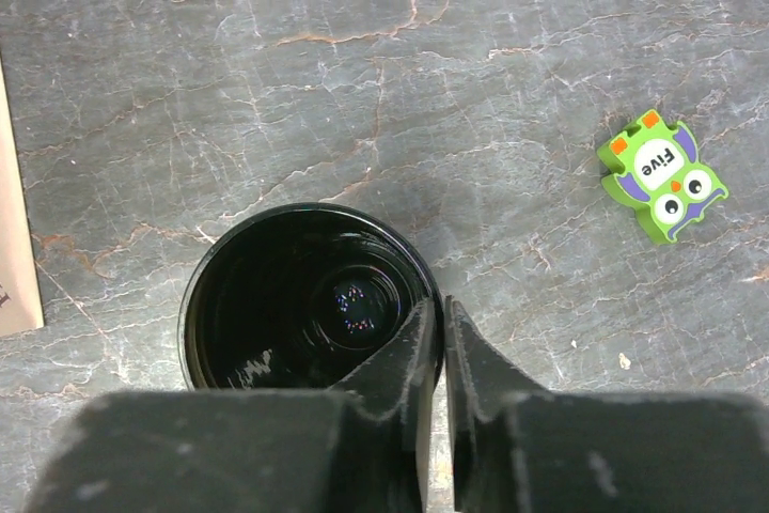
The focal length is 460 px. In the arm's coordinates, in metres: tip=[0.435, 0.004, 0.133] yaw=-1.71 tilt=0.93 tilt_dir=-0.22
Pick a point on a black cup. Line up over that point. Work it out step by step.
Black cup: pixel (309, 283)
Spot straight below the gripper: (421, 295)
Offset right in the picture ≈ -0.056 m
Offset up in the picture ≈ 0.007 m
Picture right, in the arm's axes = (cos(yaw), sin(yaw)) = (cos(-1.71), sin(-1.71)) = (-0.139, -0.990)
Picture up, in the arm's axes = (-sin(yaw), cos(yaw)) = (0.990, -0.139)
Move = offset right × picture right + offset up × picture up = -0.056 × (-0.139, -0.990) + 0.007 × (0.990, -0.139) = (0.015, 0.054) m
Goal = tip + move = (0.435, 0.004) + (0.015, 0.054) = (0.450, 0.058) m
Length of the move = √(0.015² + 0.054²) = 0.056 m
Lined up before moving (within 0.02 m)? 0.056 ≥ 0.02, so no
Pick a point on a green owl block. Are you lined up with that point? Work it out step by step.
Green owl block: pixel (661, 182)
Spot straight below the gripper: (421, 295)
Offset right in the picture ≈ 0.138 m
Offset up in the picture ≈ 0.065 m
Picture right, in the arm's axes = (cos(yaw), sin(yaw)) = (cos(-1.71), sin(-1.71)) = (-0.139, -0.990)
Picture up, in the arm's axes = (-sin(yaw), cos(yaw)) = (0.990, -0.139)
Move = offset right × picture right + offset up × picture up = 0.138 × (-0.139, -0.990) + 0.065 × (0.990, -0.139) = (0.045, -0.146) m
Goal = tip + move = (0.435, 0.004) + (0.045, -0.146) = (0.480, -0.142) m
Length of the move = √(0.045² + (-0.146)²) = 0.153 m
Lined up (within 0.02 m)? 0.153 ≥ 0.02, so no
